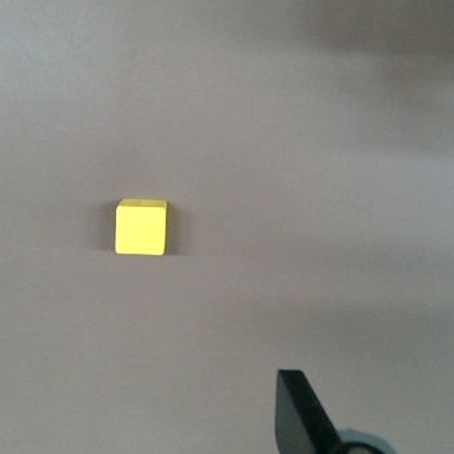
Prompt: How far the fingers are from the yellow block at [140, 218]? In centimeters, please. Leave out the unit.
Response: 35.4

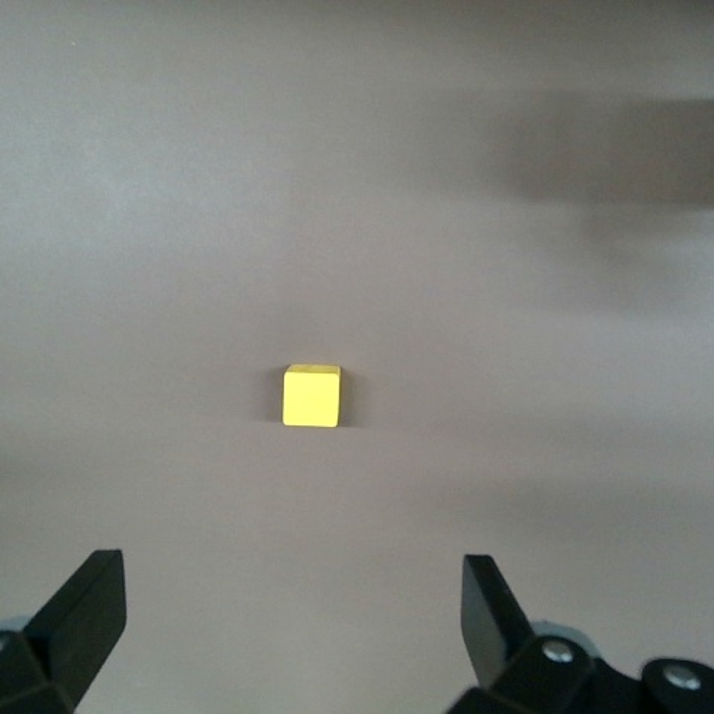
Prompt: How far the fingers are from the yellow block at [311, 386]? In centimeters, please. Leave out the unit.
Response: 35.4

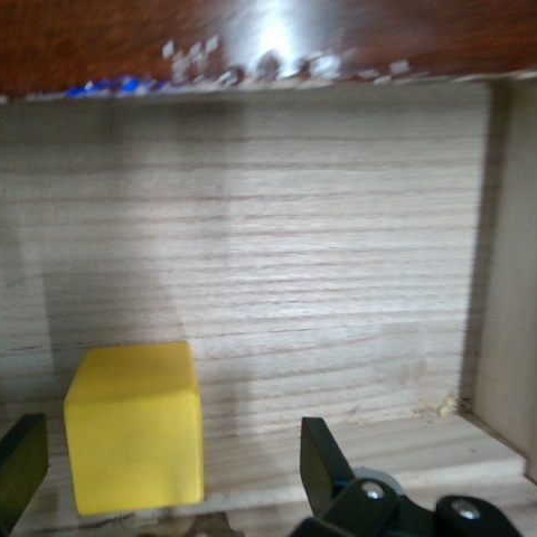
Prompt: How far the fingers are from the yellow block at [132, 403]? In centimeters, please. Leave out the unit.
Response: 2.3

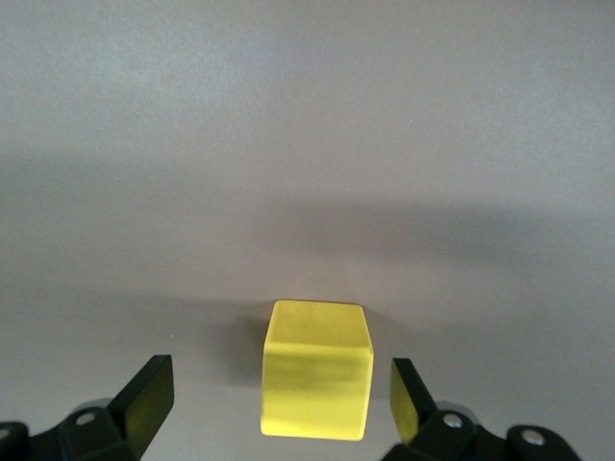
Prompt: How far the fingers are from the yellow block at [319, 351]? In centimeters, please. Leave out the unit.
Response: 1.7

